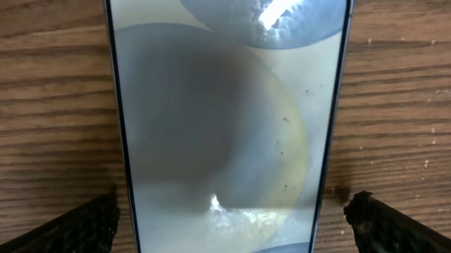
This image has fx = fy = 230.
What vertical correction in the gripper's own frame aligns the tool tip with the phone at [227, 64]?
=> 5.8 centimetres up
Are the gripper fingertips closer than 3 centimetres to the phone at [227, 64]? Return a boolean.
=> false
